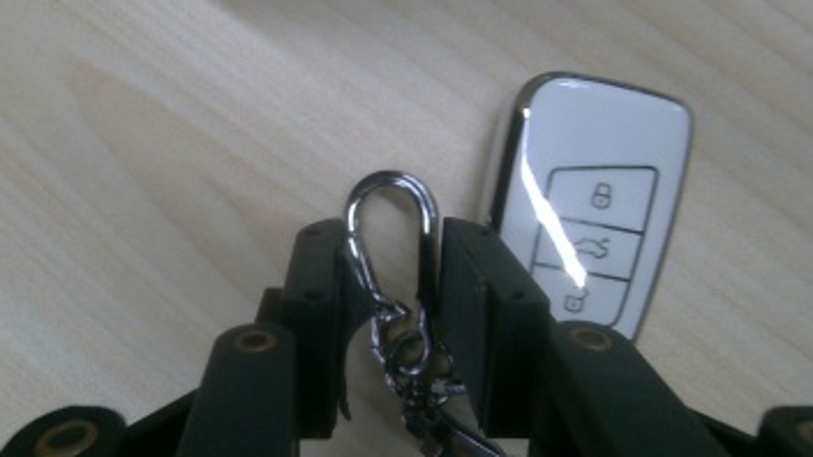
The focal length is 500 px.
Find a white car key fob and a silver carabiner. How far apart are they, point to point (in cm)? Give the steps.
White car key fob: at (585, 181), depth ≈ 11.9 cm
Silver carabiner: at (389, 178), depth ≈ 12.0 cm
Gap across the image ≈ 4.7 cm
Depth gap = 12.0 − 11.9 = 0.1 cm
Distance = √(gap across the image² + depth gap²) = √(4.7² + 0.1²) = 4.7 cm
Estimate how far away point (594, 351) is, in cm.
6.6
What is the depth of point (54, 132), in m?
0.126
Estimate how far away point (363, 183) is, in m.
0.123
